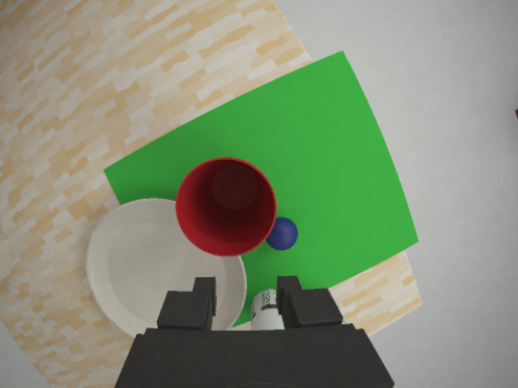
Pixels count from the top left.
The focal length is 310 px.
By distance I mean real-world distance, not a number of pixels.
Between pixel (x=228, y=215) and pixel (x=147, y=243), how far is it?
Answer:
12.9 cm
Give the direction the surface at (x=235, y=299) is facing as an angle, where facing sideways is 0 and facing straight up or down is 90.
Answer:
56 deg
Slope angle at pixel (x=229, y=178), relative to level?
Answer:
0 deg
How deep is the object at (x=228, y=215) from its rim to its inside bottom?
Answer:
12.9 cm
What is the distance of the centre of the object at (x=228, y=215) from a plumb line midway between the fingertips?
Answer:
3.4 cm
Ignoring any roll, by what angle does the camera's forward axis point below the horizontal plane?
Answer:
80 deg
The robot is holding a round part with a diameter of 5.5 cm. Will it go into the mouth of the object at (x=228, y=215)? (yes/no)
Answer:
Yes
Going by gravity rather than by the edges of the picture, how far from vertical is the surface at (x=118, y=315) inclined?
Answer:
58 deg
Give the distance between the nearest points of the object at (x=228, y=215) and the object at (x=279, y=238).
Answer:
2.7 cm
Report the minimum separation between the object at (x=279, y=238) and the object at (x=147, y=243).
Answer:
3.8 cm
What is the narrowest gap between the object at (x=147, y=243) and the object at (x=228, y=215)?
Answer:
1.4 cm
